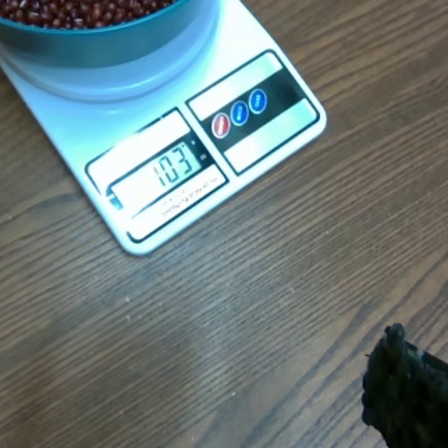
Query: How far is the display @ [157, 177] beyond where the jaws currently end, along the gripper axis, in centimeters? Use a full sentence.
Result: Along the gripper's pointing direction, the display @ [157, 177] lies ahead of the fingertips by 17.3 cm.
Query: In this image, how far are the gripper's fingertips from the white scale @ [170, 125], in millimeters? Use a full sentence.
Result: The white scale @ [170, 125] sits 192 mm from the gripper's fingertips.
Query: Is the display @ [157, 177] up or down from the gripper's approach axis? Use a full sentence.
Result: For pointing at the display @ [157, 177], the required vertical shift in the gripper frame is down.
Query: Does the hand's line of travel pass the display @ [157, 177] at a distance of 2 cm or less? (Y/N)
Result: N
